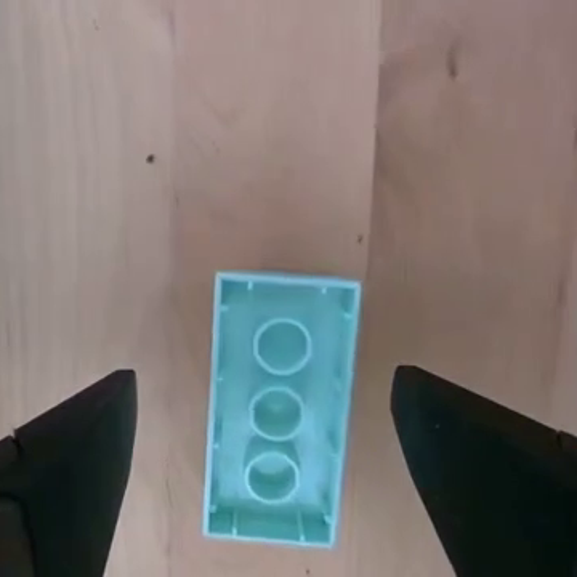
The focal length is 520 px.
Q: How much higher or lower than the tool line is the pale green brick at pixel (282, 407), as seen by the wrist camera?
A: Down: 0.9 centimetres
Q: Quick one: depth of the pale green brick at pixel (282, 407)?
[a] 11.8 centimetres
[b] 6.8 centimetres
[c] 4.0 centimetres
[d] 20.3 centimetres
A: a
Q: How far across, left or right, is the pale green brick at pixel (282, 407) from the jaws?
A: Right: 0.5 centimetres
